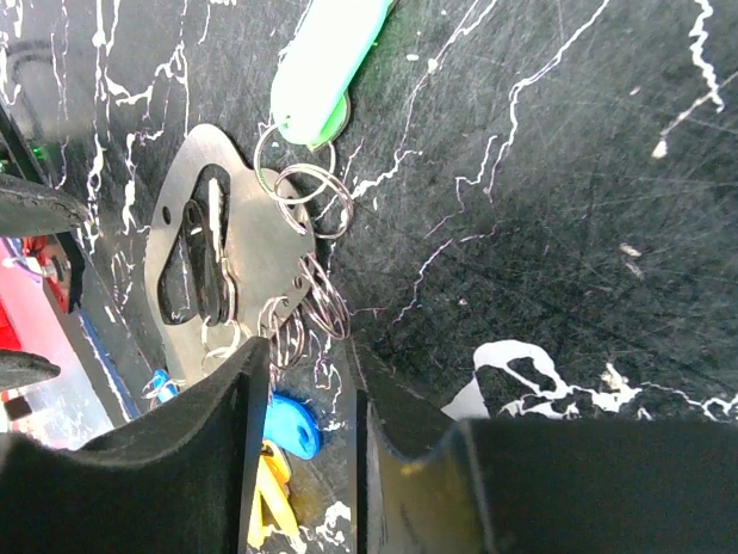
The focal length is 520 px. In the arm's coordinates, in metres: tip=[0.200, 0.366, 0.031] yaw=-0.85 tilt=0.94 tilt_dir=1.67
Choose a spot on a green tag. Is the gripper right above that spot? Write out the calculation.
Green tag: at (341, 26)
Going straight down, the gripper lands at: (337, 332)
Gap right in the picture ≈ 0.005 m
Gap up in the picture ≈ 0.083 m
Picture right, in the arm's axes = (cos(yaw), sin(yaw)) = (cos(-0.85), sin(-0.85)) = (0.660, -0.751)
Picture up, in the arm's axes = (-sin(yaw), cos(yaw)) = (0.751, 0.660)
Move = gap right * picture right + gap up * picture up = 0.005 * (0.660, -0.751) + 0.083 * (0.751, 0.660) = (0.066, 0.051) m
Target = tip + move = (0.200, 0.366) + (0.066, 0.051) = (0.266, 0.417) m
Distance to move = sqrt(0.066^2 + 0.051^2) = 0.083 m
Lined up (within 0.02 m)? 0.083 >= 0.02, so no
